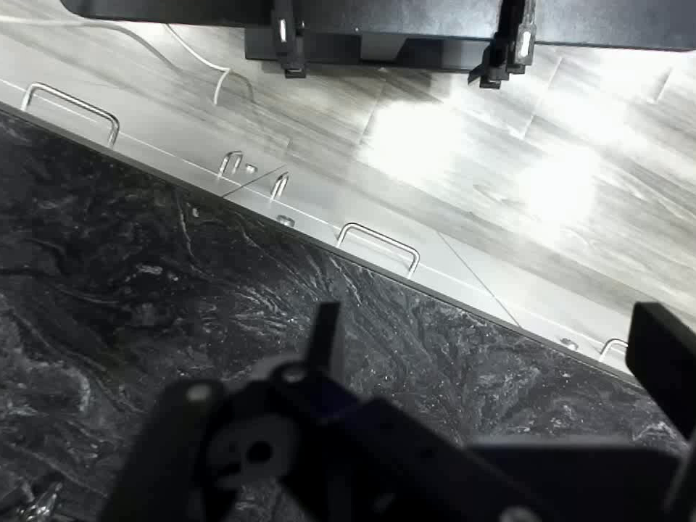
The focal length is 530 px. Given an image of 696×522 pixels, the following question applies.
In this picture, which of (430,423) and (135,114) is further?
(430,423)

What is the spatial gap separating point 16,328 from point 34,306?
32 mm

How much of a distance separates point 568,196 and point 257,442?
0.509 meters

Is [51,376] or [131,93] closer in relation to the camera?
[131,93]

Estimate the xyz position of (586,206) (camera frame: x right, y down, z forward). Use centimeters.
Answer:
(25.3, -5.7, 54.8)

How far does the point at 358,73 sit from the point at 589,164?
10.01 inches

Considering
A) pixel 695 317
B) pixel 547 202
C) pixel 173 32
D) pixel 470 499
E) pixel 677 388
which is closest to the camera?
pixel 470 499

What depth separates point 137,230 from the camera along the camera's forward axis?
548 millimetres

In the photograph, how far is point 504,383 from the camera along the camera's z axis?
596 millimetres

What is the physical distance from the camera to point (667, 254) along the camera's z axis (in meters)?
0.562

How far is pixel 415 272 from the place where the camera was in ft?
1.846

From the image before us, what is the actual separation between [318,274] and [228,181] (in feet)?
0.426

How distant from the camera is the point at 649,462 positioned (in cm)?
8.7

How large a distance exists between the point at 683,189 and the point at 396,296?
1.070 ft

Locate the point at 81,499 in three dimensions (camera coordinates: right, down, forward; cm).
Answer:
(-29.7, 26.8, 61.8)

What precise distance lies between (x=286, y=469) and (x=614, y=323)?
1.847ft

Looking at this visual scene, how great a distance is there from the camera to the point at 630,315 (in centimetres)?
58.1

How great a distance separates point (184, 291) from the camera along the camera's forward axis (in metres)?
0.563

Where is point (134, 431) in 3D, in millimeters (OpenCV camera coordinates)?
(-232, 187, 599)

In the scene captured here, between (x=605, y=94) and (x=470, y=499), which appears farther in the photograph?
(x=605, y=94)

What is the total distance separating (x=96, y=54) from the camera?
1.672 feet

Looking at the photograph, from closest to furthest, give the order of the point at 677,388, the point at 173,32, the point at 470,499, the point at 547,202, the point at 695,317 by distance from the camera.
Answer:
the point at 470,499, the point at 677,388, the point at 173,32, the point at 547,202, the point at 695,317

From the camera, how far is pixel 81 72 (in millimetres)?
513
